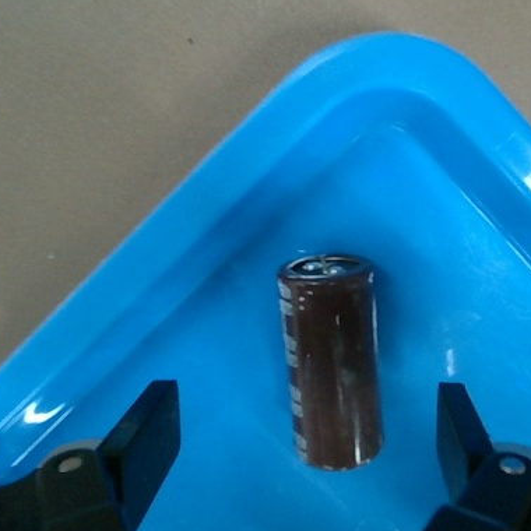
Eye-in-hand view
the dark brown cylindrical capacitor @ (x=329, y=315) real width - 1.1 in
length estimate for the dark brown cylindrical capacitor @ (x=329, y=315) - 2.6 in
